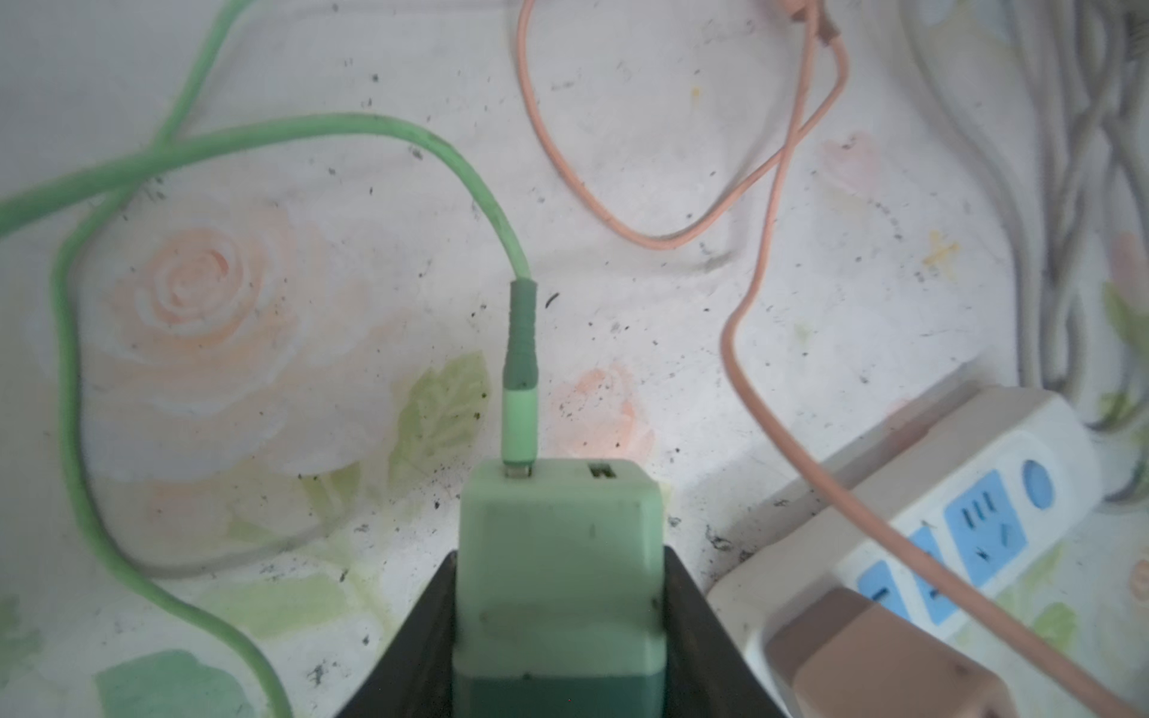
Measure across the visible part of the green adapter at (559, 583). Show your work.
Actual size: about 3.9 cm
Edge pixels: (456, 583), (663, 583)
Apparent size = 663 - 456 = 207 px
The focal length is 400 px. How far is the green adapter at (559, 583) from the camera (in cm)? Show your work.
Distance = focal length * actual size / apparent size = 400 * 3.9 / 207 = 7.5 cm
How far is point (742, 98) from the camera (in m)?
0.189
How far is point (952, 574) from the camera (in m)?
0.157
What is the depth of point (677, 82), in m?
0.183
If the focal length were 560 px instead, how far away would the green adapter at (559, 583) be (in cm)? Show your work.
Distance = focal length * actual size / apparent size = 560 * 3.9 / 207 = 10.6 cm
